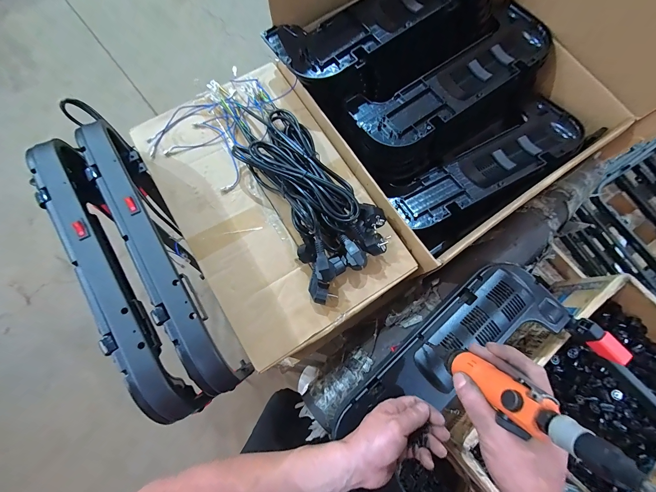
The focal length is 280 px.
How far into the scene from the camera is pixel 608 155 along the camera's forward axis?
0.637 m

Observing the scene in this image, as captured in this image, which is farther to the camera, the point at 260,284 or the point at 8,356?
the point at 8,356

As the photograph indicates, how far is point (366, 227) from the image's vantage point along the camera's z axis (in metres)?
0.491

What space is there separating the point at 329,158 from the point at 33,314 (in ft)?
5.658

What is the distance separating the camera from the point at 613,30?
545mm

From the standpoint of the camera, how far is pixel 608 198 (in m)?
1.469

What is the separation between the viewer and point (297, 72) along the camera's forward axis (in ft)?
1.736

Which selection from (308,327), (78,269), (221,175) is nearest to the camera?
(78,269)

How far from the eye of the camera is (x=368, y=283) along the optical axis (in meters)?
0.504

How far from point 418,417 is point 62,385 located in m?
1.844

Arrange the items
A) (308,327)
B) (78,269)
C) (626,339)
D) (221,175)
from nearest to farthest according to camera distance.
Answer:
(78,269)
(308,327)
(221,175)
(626,339)

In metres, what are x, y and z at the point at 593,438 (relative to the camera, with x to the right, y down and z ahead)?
(0.202, 0.147, 0.211)

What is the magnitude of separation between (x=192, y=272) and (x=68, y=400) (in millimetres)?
1419

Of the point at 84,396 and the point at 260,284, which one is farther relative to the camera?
the point at 84,396

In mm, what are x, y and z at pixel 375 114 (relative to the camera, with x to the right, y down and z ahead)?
(97, -269, 567)

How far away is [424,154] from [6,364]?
207.2 centimetres

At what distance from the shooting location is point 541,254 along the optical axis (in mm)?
597

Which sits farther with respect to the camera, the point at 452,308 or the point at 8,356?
the point at 8,356

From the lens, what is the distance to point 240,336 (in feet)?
1.530

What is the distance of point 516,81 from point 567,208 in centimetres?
30.0

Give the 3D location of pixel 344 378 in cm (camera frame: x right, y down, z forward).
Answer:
(3.2, 25.1, 52.3)

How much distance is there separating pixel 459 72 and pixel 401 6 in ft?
0.595

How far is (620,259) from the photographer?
131.5 centimetres
